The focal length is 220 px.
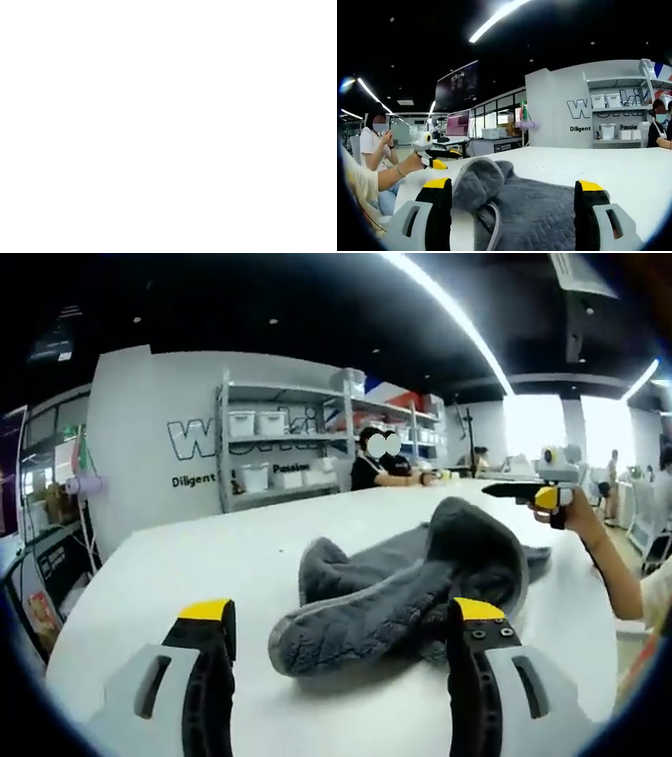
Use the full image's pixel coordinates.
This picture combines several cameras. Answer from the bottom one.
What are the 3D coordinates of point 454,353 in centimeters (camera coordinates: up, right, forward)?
(256.9, 194.4, 276.9)

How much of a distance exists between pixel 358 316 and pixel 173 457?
2.71 metres

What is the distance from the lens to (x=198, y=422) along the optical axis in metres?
2.04

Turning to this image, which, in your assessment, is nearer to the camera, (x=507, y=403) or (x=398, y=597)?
(x=398, y=597)

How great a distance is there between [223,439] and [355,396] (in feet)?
5.77

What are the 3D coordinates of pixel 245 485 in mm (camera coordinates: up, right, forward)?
(190, -943, 2105)

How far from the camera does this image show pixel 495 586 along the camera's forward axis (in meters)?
0.17

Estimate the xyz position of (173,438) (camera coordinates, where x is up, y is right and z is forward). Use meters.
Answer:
(0.725, -1.835, 1.860)

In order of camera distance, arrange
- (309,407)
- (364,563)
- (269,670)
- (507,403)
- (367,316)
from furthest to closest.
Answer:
1. (507,403)
2. (309,407)
3. (367,316)
4. (364,563)
5. (269,670)

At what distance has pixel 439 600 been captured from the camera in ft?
0.56

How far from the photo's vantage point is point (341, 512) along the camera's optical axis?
31.55 inches

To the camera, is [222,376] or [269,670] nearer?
[269,670]

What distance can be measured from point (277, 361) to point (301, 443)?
127.2cm

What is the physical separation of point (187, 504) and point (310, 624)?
2.56 m

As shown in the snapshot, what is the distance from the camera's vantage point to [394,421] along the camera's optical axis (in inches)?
156.76

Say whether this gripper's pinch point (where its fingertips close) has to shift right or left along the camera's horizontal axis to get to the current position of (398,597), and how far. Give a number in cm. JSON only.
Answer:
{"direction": "right", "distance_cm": 5.2}

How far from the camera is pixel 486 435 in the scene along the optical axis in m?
4.62

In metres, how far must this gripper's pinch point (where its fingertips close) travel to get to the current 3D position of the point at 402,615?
0.07

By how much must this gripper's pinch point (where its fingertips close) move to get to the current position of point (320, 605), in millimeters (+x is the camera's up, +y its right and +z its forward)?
(-27, -12, 34)

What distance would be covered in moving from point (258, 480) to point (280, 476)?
0.897 feet

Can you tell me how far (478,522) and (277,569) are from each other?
316 mm

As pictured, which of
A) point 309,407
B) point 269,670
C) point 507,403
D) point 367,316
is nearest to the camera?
point 269,670

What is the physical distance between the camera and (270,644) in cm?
12.6

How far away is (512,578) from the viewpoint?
0.17 meters

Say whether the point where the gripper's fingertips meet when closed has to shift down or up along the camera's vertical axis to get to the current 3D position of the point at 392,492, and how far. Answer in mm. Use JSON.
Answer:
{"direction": "up", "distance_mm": 120}

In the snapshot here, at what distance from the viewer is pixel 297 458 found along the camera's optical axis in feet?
9.56

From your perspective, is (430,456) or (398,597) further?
(430,456)
